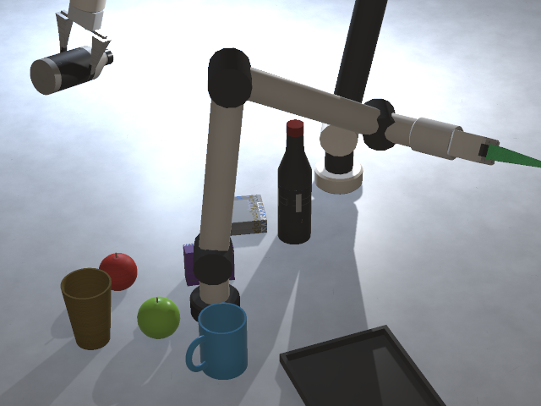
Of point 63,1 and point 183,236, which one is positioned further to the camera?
point 63,1

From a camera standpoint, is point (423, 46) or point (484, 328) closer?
point (484, 328)

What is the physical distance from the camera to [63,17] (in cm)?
198.7

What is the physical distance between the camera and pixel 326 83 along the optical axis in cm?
242.9

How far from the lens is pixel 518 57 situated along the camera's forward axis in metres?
2.53

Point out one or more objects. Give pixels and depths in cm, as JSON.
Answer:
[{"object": "box", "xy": [248, 216], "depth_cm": 194.9}]

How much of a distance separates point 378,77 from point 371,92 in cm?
7.5

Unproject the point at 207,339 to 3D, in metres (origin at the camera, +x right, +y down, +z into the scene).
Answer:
(-0.094, 0.203, 1.603)

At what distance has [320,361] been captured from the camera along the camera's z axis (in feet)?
5.47

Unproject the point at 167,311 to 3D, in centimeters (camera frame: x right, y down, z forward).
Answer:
(-16.1, 17.0, 168.6)

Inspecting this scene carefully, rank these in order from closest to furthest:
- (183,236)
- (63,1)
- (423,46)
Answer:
(183,236) → (423,46) → (63,1)

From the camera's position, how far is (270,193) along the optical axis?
2061mm

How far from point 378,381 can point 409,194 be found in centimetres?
52.2

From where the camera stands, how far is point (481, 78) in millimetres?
2445

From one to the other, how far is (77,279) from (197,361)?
0.747 ft

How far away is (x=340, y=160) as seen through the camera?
6.668ft

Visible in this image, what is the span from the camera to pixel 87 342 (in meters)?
1.69

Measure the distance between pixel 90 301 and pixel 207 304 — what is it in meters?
0.20
